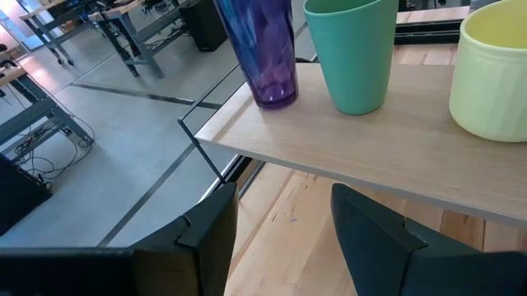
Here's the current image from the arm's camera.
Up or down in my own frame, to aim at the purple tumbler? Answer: up
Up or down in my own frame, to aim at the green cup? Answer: up
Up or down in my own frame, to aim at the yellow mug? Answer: up
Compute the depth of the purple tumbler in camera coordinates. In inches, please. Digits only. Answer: 10.8
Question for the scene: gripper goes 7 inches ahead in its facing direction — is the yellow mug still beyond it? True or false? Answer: False.
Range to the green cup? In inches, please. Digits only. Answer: 8.7
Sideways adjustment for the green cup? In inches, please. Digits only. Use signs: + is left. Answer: -2.4
